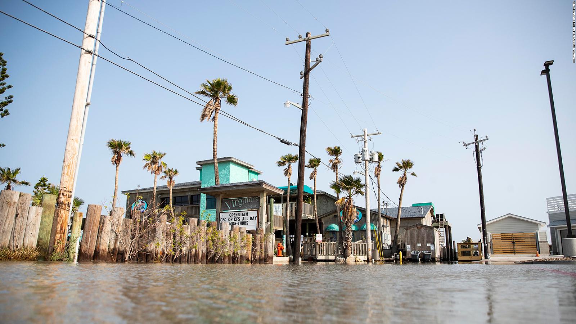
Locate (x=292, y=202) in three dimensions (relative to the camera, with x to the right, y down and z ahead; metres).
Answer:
(0.39, 3.53, 33.88)

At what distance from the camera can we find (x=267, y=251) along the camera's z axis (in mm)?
16469

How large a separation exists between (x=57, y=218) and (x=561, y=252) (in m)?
39.0

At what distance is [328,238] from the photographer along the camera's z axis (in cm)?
3609

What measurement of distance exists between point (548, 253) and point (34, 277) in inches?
1590

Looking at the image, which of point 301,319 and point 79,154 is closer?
point 301,319

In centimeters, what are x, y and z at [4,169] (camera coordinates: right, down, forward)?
(-2054, 56, 2822)

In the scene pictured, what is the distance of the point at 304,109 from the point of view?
1833cm

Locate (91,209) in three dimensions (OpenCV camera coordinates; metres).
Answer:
(-4.93, 1.20, 9.76)

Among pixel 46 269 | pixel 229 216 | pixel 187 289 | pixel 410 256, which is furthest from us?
pixel 410 256

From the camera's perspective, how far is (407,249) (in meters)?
33.2

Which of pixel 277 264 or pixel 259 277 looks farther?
pixel 277 264

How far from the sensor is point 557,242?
1358 inches

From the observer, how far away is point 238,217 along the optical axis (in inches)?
822

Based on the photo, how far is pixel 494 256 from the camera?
31.8m

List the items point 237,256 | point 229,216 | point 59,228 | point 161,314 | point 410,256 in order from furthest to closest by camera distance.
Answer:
point 410,256, point 229,216, point 237,256, point 59,228, point 161,314

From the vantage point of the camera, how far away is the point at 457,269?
10.0 m

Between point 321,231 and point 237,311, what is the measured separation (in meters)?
35.9

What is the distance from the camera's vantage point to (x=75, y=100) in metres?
10.1

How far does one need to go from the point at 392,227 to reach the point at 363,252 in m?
11.1

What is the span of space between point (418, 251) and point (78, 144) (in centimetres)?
2880

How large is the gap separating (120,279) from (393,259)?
31.4m
